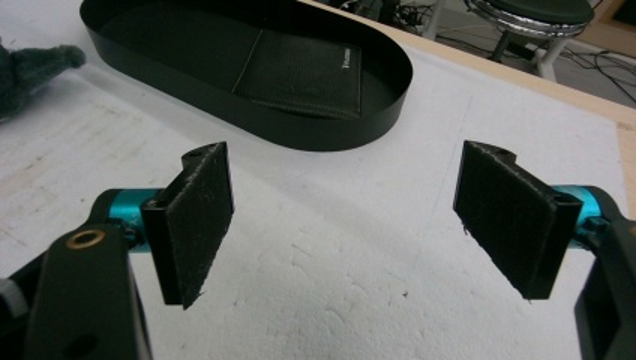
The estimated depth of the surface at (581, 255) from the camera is 20 cm.
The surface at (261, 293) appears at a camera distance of 16 cm.
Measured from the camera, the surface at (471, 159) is 10 cm away.
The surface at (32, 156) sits 20 cm from the camera.
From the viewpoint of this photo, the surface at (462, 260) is 19 cm away.
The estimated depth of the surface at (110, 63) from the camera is 26 cm.
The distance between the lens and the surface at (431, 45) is 39 cm.
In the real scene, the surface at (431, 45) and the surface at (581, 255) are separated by 28 cm, point to point.
